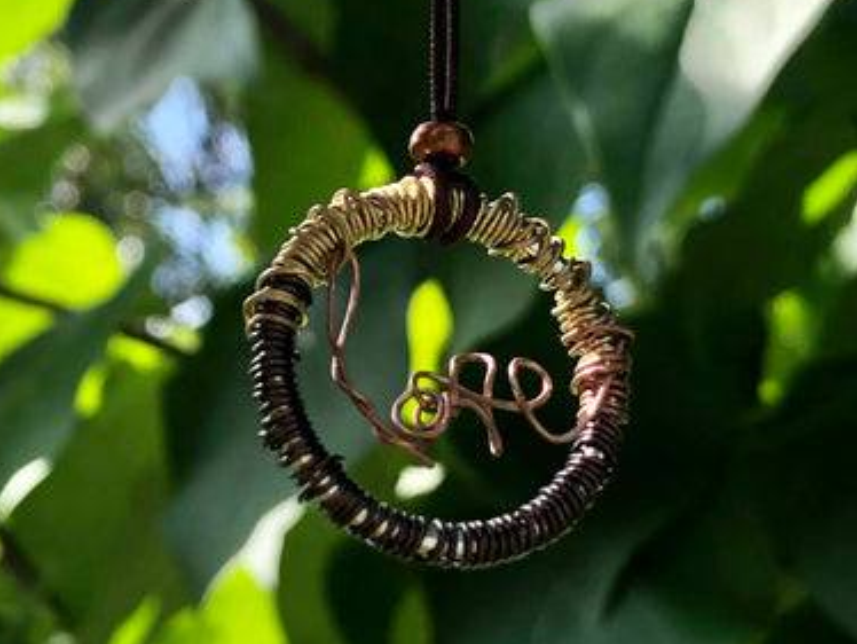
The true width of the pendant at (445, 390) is 3.8 centimetres.
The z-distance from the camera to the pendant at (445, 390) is 28.7 centimetres.
